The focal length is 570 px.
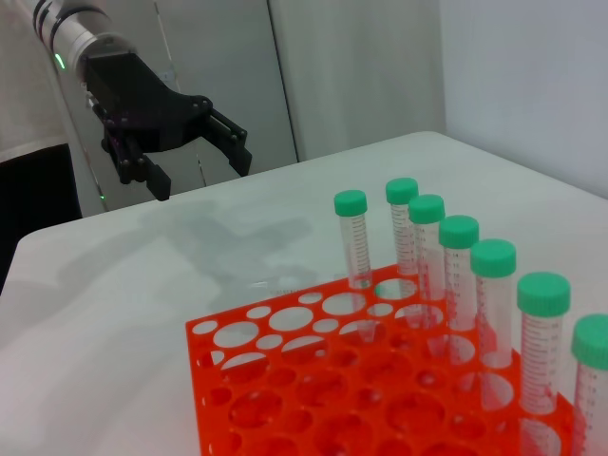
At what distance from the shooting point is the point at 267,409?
13.00 inches

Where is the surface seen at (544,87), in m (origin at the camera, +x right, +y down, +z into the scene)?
(0.260, -0.157, 0.644)

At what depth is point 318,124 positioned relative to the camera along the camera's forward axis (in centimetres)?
180.5

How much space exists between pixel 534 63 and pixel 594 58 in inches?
3.48

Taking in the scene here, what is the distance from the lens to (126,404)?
415 millimetres

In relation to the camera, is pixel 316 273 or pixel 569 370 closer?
pixel 569 370

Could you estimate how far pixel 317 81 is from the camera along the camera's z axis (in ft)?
5.508

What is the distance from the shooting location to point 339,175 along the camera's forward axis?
771mm

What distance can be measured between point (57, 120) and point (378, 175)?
83.8 cm

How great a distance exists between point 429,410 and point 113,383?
247 mm

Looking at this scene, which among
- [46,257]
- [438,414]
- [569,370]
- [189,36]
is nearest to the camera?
[438,414]

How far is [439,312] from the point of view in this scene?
0.375 m

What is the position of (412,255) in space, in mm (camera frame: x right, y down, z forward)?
(72, 18, 406)

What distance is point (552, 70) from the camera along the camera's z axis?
2.051ft

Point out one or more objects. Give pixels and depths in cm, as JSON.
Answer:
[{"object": "rack", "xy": [286, 381], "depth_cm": 34.7}]

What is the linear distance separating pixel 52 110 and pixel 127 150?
0.919 m

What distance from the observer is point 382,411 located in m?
0.309

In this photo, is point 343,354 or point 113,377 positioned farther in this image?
point 113,377
